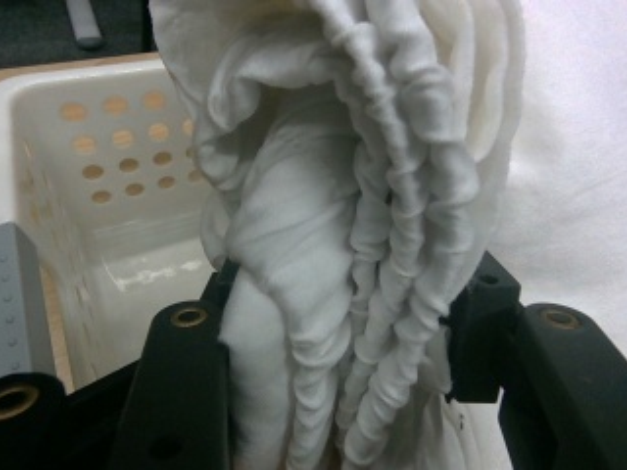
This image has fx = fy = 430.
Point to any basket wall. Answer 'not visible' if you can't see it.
(91, 177)
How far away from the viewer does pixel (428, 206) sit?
Maybe 63 mm.
